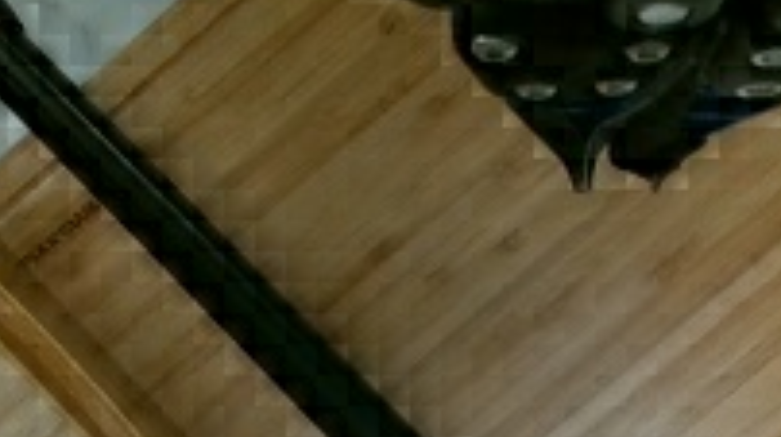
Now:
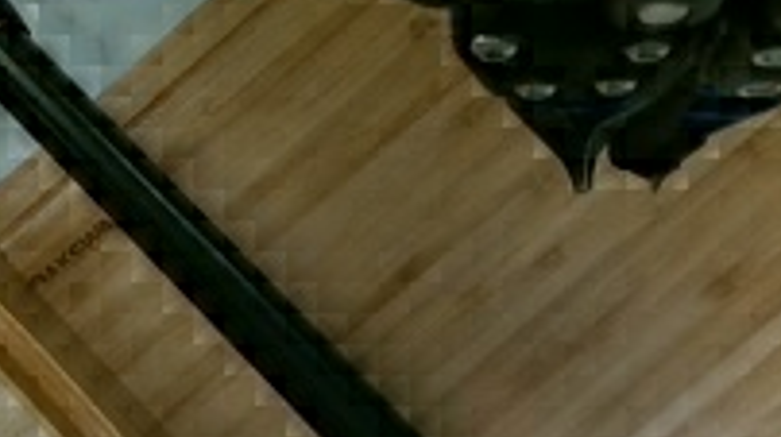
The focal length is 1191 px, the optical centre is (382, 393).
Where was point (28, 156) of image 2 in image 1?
[18, 140]
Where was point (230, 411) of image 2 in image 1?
[213, 382]
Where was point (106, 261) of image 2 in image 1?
[95, 241]
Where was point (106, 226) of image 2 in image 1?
[95, 209]
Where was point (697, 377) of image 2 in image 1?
[644, 351]
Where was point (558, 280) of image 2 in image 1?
[518, 261]
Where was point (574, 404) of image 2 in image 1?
[531, 376]
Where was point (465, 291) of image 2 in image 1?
[432, 271]
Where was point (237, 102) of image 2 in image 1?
[217, 90]
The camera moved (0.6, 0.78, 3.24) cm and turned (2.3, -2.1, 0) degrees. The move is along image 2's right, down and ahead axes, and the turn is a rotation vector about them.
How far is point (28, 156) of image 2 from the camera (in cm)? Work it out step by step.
In image 1: (18, 140)
Lens distortion: small
Without the rotation = (18, 140) rotated by (-2.3, 2.1, 0) degrees = (68, 192)
Parallax in x = 68 - 28 = 40 px
Pixels from centre = 68 - 382 = -314 px
Depth = (focal length · move right - pixels from centre · move ahead) / parallax = (1191 · 0.6 - (-314) · 3.24) / 40 = (714.6 - (-1017.36)) / 40 = 1731.96 / 40 = 43.3 cm
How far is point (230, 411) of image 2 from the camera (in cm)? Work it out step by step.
In image 1: (213, 382)
Lens distortion: small
Without the rotation = (213, 382) rotated by (-2.3, 2.1, 0) degrees = (257, 430)
Parallax in x = 257 - 230 = 27 px
Pixels from centre = 257 - 382 = -125 px
Depth = (focal length · move right - pixels from centre · move ahead) / parallax = (1191 · 0.6 - (-125) · 3.24) / 27 = (714.6 - (-405)) / 27 = 1119.6 / 27 = 41.5 cm
